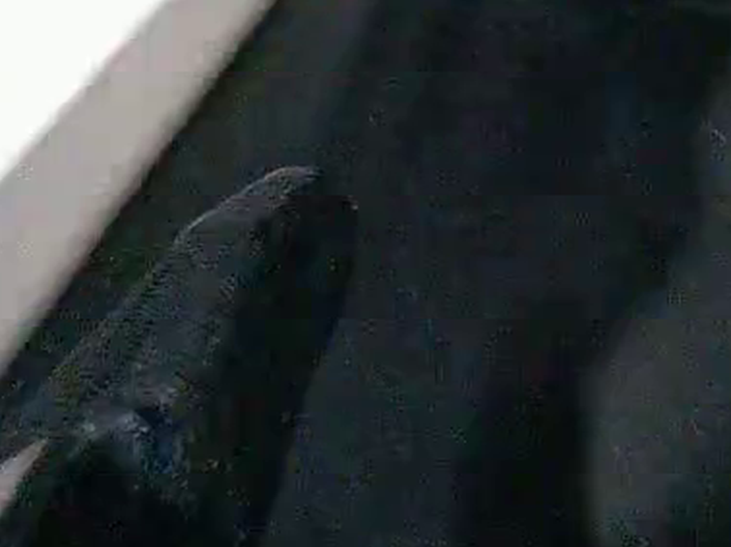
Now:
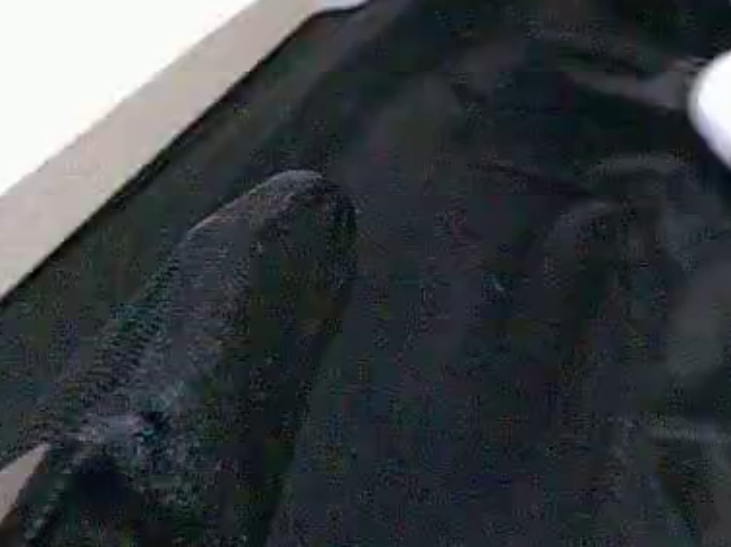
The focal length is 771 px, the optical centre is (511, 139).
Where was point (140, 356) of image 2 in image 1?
on the gripper
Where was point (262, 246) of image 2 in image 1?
on the gripper
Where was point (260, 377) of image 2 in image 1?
on the gripper
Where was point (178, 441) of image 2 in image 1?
on the gripper
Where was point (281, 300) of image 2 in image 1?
on the gripper
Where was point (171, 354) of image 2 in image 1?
on the gripper
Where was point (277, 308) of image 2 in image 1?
on the gripper
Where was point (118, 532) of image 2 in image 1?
on the gripper
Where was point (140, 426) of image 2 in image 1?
on the gripper
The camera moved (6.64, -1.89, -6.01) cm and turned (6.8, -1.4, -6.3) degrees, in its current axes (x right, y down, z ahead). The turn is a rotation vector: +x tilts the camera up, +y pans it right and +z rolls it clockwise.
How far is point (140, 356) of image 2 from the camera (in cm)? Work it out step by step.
Match in image 1: it moves with the camera, so can't triangulate
Depth ≈ 6.4 cm
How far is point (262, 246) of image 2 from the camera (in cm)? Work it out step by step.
Match in image 1: it moves with the camera, so can't triangulate
Depth ≈ 7.8 cm
